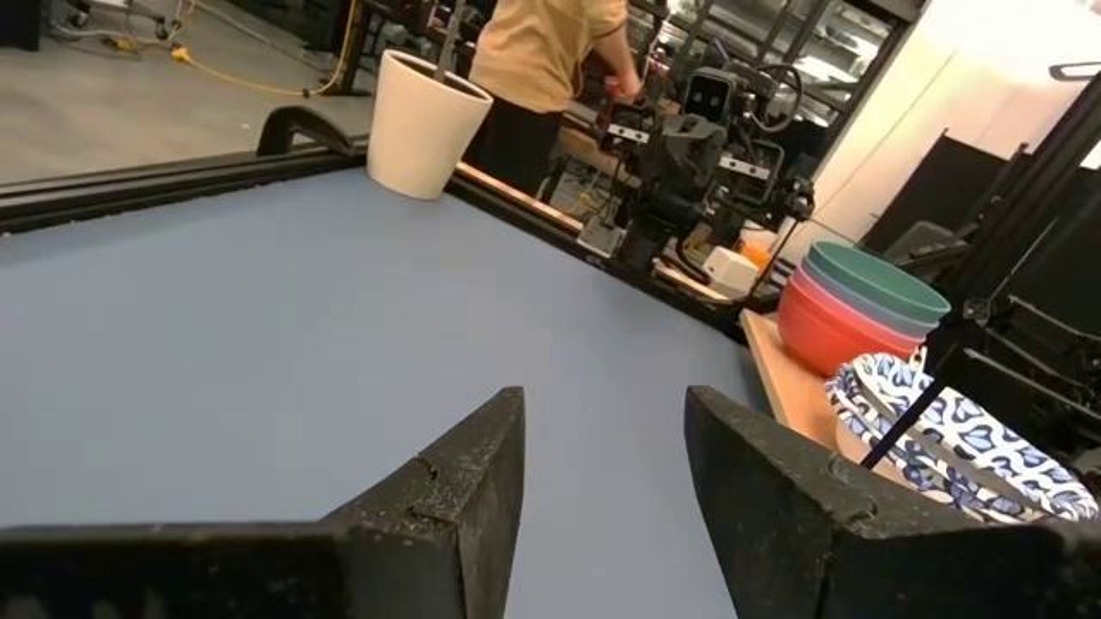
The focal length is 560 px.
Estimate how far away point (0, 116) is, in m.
2.069
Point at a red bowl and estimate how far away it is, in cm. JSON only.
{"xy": [823, 337], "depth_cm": 61.2}
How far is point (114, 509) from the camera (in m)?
0.215
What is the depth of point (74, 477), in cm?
21.9
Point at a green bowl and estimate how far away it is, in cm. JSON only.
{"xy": [912, 303], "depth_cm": 58.4}
